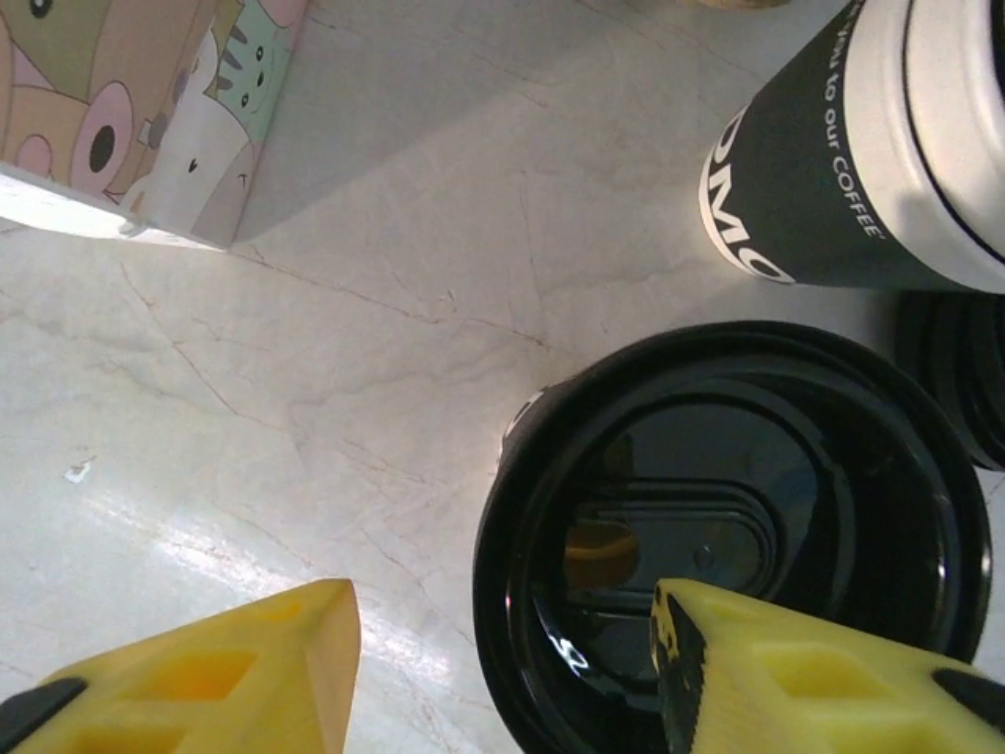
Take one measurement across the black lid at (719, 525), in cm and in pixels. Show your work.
Actual size ≈ 8.9 cm
Edge pixels: (472, 601), (964, 451)
Size in the image = √((964 - 472)² + (601 - 451)²) = 514 px
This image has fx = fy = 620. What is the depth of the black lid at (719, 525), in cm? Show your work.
Distance = focal length · actual size / size in the image = 620 · 8.9 / 514 = 10.7 cm
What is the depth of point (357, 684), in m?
0.219
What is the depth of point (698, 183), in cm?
21.6
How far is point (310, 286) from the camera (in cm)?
20.6
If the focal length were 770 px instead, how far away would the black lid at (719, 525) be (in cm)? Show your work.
Distance = focal length · actual size / size in the image = 770 · 8.9 / 514 = 13.3 cm
